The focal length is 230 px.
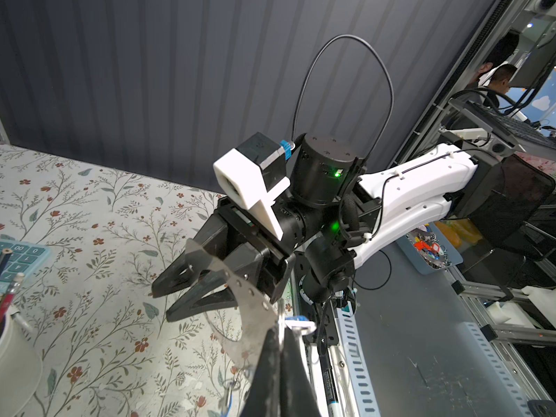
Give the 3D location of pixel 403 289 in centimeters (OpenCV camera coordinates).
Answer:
(32.3, 19.6, 60.3)

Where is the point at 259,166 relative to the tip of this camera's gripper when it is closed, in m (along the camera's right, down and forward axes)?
(-0.012, -0.078, 0.067)

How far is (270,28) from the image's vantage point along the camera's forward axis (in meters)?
0.471

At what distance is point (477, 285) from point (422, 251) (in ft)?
0.565

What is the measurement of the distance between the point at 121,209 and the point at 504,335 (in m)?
0.947

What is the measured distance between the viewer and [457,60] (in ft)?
1.741

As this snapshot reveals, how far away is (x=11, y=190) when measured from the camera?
455 millimetres

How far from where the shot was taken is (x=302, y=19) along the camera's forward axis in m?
0.467

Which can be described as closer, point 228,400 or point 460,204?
point 228,400

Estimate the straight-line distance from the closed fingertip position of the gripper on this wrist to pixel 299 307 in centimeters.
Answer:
40.5

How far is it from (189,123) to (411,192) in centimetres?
50.9

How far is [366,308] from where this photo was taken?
52.6cm

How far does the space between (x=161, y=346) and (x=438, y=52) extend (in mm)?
766

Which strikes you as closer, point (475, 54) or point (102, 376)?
point (102, 376)

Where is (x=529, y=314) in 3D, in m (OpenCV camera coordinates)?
(0.756, 0.298, 0.700)

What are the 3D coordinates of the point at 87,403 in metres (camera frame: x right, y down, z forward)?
(-0.235, 0.225, 0.288)

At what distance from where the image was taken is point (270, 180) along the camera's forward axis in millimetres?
173

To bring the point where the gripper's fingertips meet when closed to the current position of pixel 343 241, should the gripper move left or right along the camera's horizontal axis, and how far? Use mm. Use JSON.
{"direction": "right", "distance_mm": 88}

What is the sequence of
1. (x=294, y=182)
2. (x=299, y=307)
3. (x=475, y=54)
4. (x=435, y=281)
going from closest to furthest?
(x=294, y=182) < (x=299, y=307) < (x=475, y=54) < (x=435, y=281)

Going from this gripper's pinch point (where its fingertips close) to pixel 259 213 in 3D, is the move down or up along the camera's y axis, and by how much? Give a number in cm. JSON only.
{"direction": "up", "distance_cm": 4.7}

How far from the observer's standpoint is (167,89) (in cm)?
52.9

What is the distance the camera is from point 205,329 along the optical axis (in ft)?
1.282

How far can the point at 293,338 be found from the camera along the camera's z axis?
0.085 m

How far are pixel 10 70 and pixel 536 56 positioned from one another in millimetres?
1094

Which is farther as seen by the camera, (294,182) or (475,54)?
(475,54)

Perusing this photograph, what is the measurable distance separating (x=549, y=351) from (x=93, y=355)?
110.2 cm

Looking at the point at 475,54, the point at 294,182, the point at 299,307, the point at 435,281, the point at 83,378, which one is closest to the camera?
the point at 294,182
